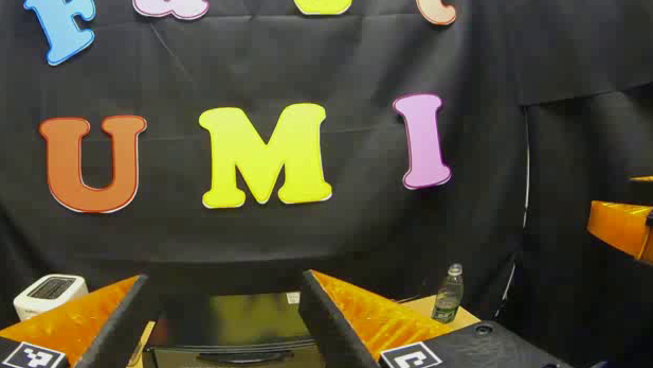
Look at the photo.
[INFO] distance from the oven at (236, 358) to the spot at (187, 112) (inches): 24.5
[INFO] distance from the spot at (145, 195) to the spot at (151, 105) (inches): 9.9
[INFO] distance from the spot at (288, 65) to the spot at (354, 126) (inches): 9.6
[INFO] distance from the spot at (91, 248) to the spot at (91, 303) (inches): 30.0
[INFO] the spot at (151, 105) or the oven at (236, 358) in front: oven at (236, 358)
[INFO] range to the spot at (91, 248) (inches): 26.7
